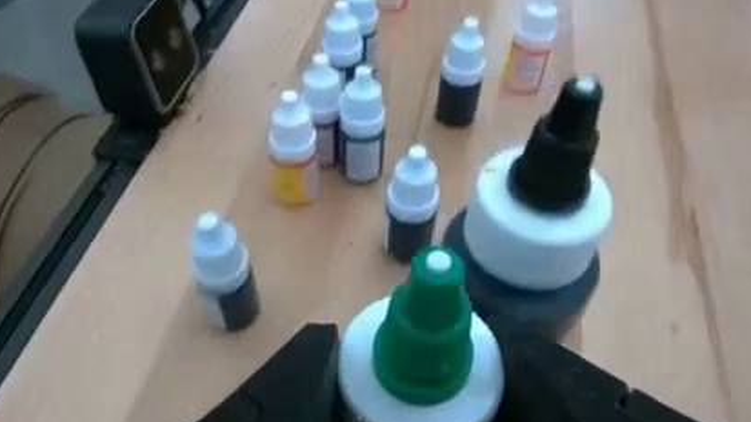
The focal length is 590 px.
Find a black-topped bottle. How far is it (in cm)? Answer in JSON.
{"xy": [524, 235], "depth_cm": 11.1}
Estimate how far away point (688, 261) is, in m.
0.23
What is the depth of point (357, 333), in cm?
9.4
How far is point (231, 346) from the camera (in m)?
0.20
